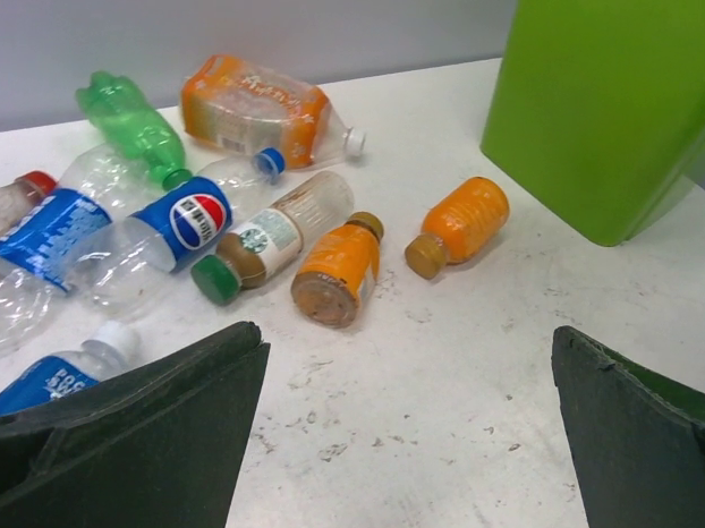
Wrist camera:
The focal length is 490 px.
Counting only the direction the gripper points, the orange bottle at pixel x=463, y=221 is ahead of the jaw tips by 26.8 cm.
Relative to the camera, the Pocari Sweat bottle at pixel x=6, y=288 sits at a depth of 37.6 cm.
The lateral offset of the orange bottle at pixel x=463, y=221 from the gripper fingertips is 4.2 cm to the right.
The horizontal offset in the image from the tool tip to the Pocari Sweat bottle at pixel x=6, y=288 is 32.0 cm to the left.
